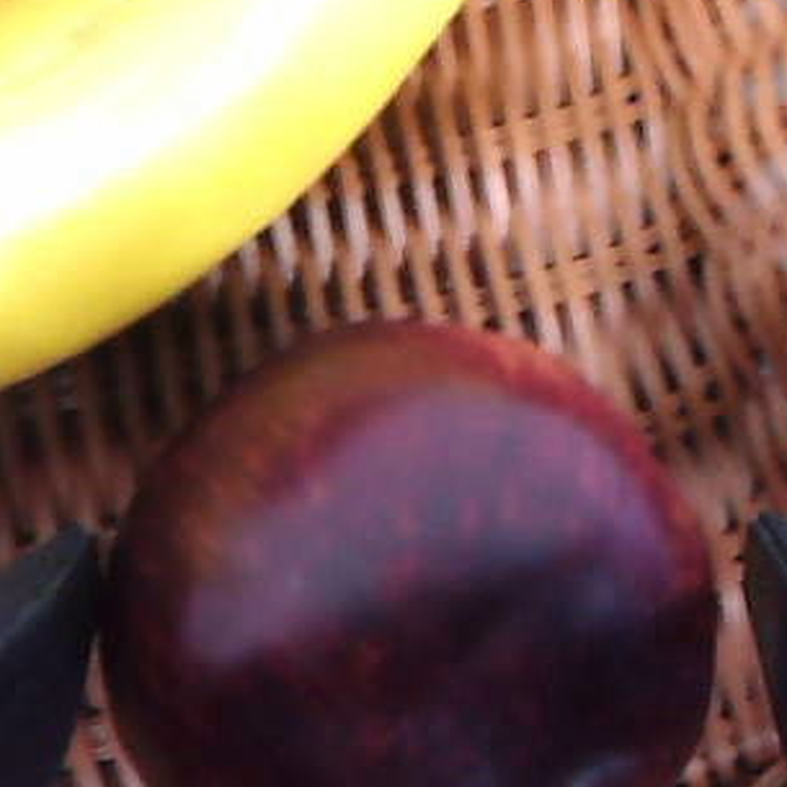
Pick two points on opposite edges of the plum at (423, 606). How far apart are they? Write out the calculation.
Physical span ~ 5.8 cm
Edges: (109, 606), (716, 606)
Span in the image = 716 - 109 = 607 px
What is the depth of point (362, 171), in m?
0.17
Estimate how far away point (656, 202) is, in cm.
17.1
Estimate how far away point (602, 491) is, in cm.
10.5
